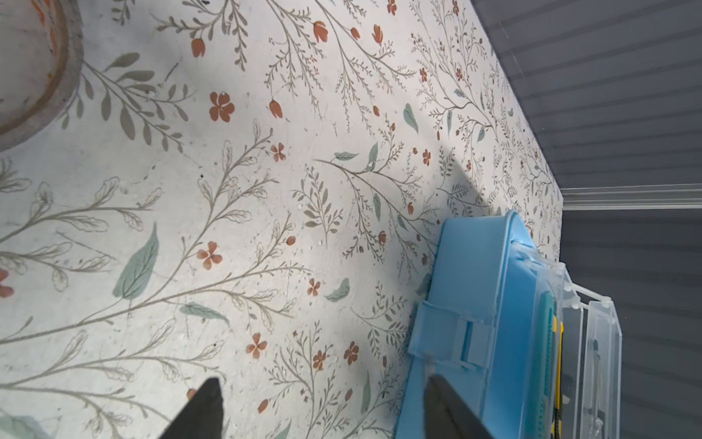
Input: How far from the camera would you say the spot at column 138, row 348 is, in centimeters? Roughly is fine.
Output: about 16 cm
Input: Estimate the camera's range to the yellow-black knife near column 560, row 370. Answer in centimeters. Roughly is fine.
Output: about 41 cm
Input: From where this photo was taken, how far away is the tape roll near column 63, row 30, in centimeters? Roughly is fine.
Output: about 11 cm
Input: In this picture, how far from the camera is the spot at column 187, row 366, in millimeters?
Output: about 177 mm
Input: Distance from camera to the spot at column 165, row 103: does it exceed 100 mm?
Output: yes
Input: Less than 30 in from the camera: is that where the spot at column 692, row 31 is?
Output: yes
